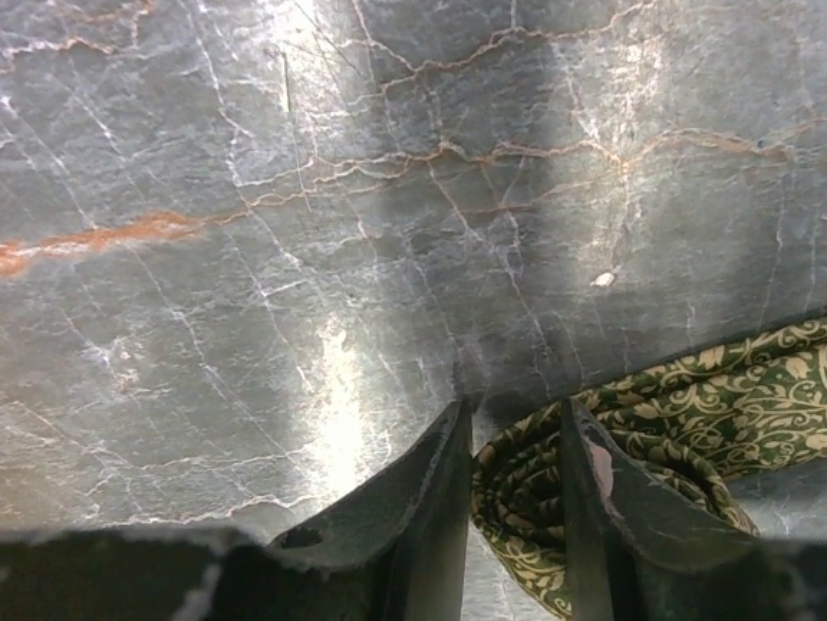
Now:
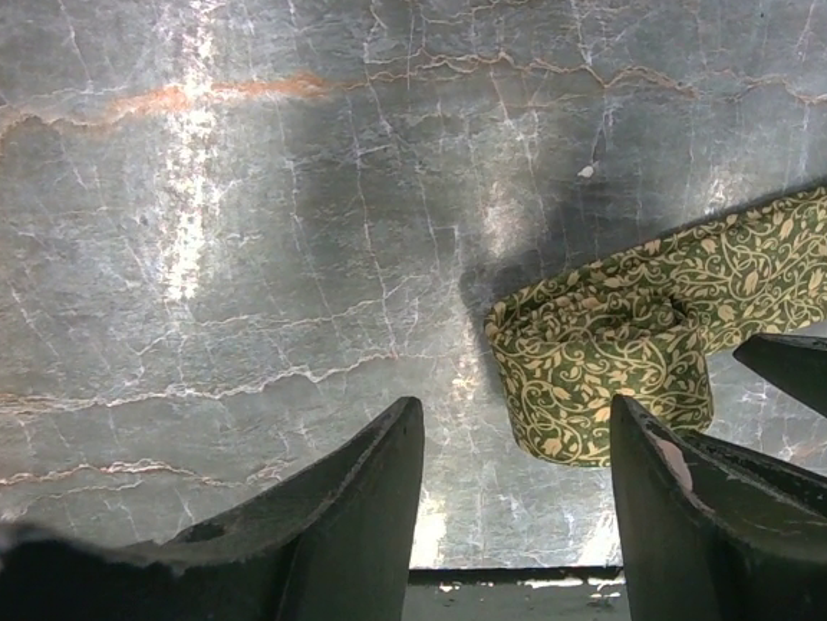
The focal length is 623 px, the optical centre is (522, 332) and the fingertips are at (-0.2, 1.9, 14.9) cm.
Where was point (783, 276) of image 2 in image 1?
out of view
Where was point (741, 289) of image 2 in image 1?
out of view
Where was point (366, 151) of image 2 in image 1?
[274, 291]
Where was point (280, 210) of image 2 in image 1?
[186, 362]
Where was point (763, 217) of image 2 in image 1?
out of view
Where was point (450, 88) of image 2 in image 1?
[372, 201]
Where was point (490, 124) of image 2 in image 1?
[443, 239]
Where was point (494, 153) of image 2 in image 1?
[457, 273]
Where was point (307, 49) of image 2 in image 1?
[150, 181]
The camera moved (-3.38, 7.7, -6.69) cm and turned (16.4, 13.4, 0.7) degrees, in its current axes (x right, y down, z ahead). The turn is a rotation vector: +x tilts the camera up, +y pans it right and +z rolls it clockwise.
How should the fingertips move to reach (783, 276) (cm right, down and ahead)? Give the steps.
Same point in image 1: out of view, so can't triangulate
Depth by eye ≈ 22.0 cm
Right of the camera = (x - centre x) · depth / focal length = (783 - 522) · 22.0 / 623 = 9.2 cm
Down from the camera = (y - centre y) · depth / focal length = (276 - 332) · 22.0 / 623 = -2.0 cm
From the fingertips = (right, down, depth) - fingertips = (9.2, -2.0, 22.0) - (-0.2, 1.9, 14.9) = (9.4, -3.9, 7.1) cm
Would the fingertips close on that exact spot? no
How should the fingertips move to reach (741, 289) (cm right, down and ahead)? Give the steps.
Same point in image 1: out of view, so can't triangulate
Depth by eye ≈ 21.5 cm
Right of the camera = (x - centre x) · depth / focal length = (741 - 522) · 21.5 / 623 = 7.6 cm
Down from the camera = (y - centre y) · depth / focal length = (289 - 332) · 21.5 / 623 = -1.5 cm
From the fingertips = (right, down, depth) - fingertips = (7.6, -1.5, 21.5) - (-0.2, 1.9, 14.9) = (7.8, -3.4, 6.6) cm
Would the fingertips close on that exact spot? no
